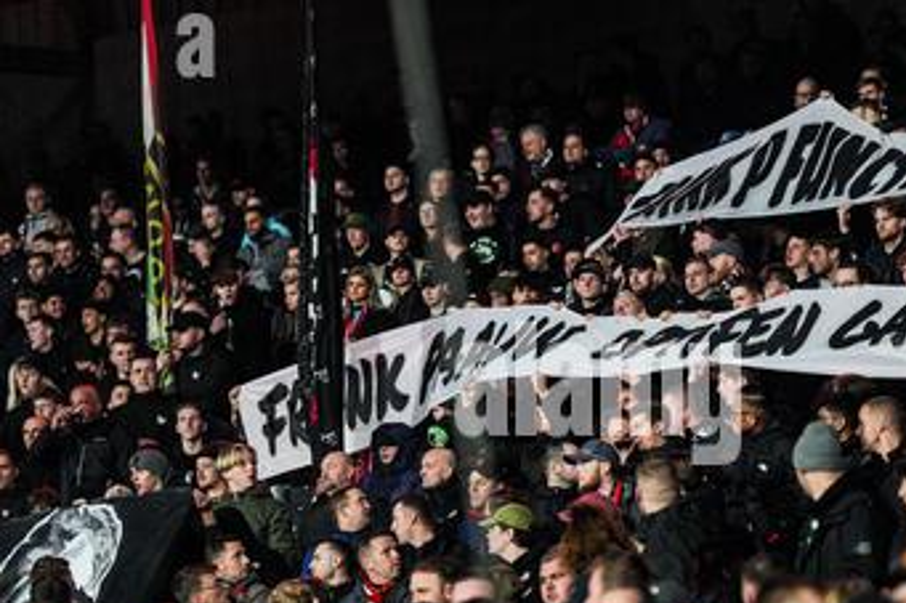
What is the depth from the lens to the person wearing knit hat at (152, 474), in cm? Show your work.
Edge pixels: (149, 447), (149, 494)
True size parallel to the image plane ≈ 23.8 cm
Apparent size = 494 - 447 = 47 px
Focal length ≈ 2650 px
Depth = focal length · true size / apparent size = 2650 · 23.8 / 47 = 1341.9 cm
